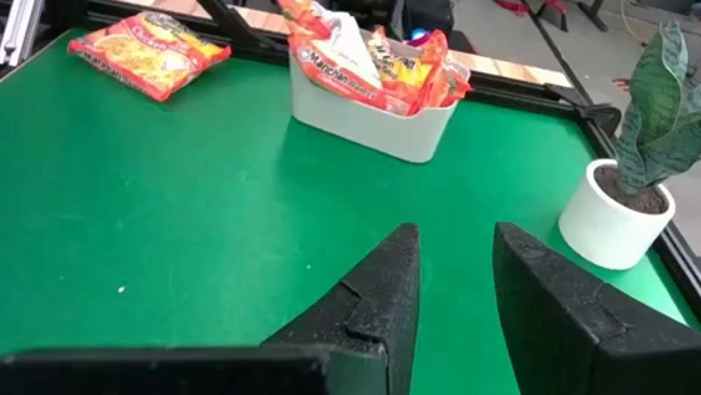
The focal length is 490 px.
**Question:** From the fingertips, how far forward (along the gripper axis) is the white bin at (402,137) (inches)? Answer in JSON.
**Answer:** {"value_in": 17.0}

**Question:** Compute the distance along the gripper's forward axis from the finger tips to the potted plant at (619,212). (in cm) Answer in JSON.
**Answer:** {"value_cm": 31.6}

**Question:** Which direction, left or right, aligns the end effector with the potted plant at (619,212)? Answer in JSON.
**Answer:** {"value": "right"}

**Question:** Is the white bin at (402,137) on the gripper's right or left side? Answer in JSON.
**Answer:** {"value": "left"}

